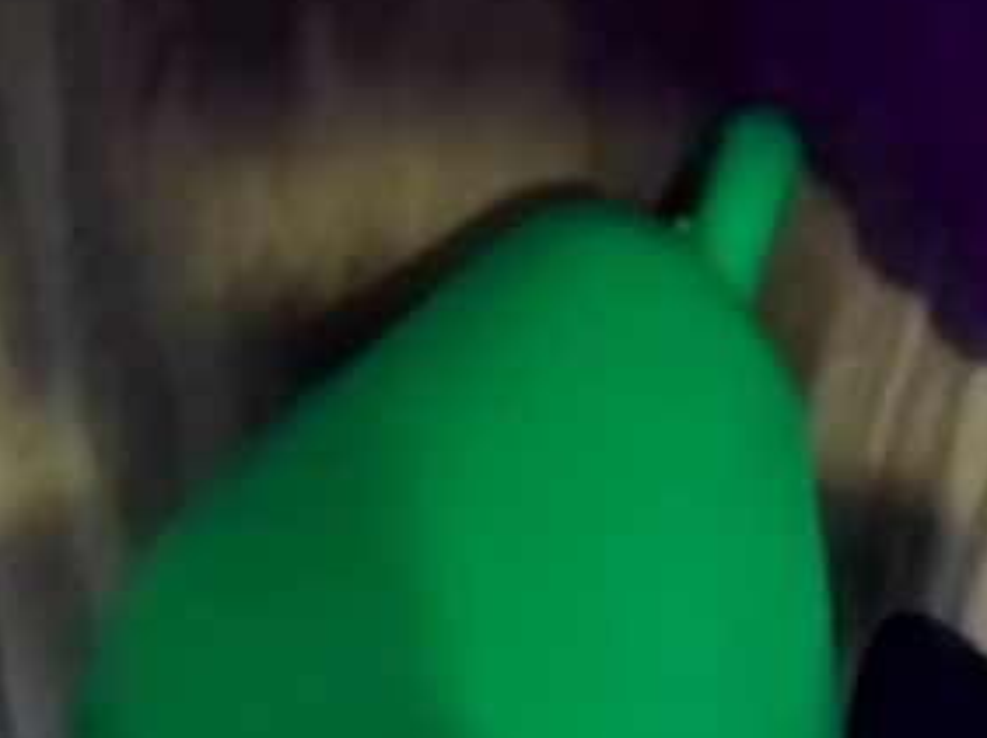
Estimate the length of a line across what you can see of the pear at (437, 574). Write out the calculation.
Real size ≈ 6.2 cm
Opposite edges: (125, 587), (824, 558)
Size in the image = √((824 - 125)² + (587 - 558)²) = 700 px
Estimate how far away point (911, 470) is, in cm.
14.8
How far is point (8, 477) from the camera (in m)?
0.147
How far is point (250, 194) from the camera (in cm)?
13.4
